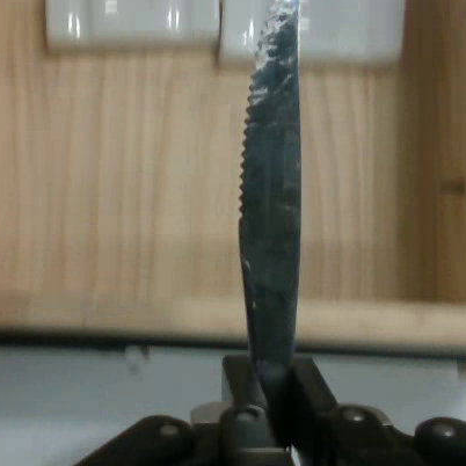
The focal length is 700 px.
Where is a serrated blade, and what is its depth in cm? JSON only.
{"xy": [271, 166], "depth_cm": 16.6}
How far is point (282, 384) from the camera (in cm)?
17.2
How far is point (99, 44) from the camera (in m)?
0.432
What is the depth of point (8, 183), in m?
0.435
